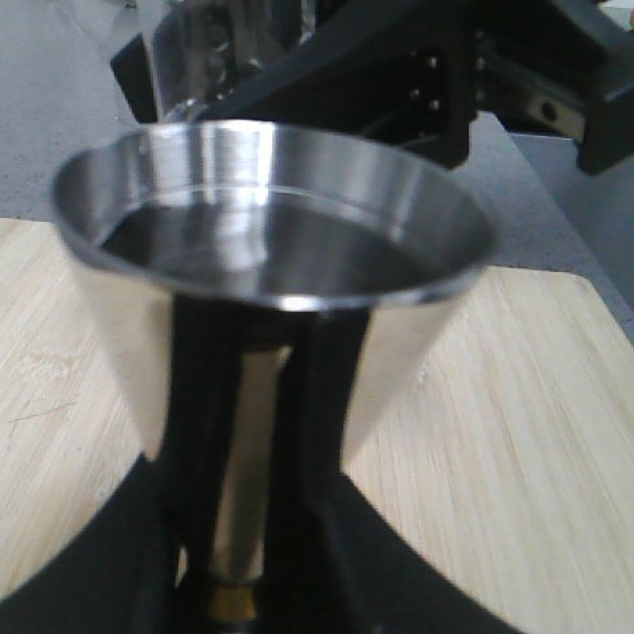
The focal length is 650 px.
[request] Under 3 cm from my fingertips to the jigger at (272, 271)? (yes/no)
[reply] no
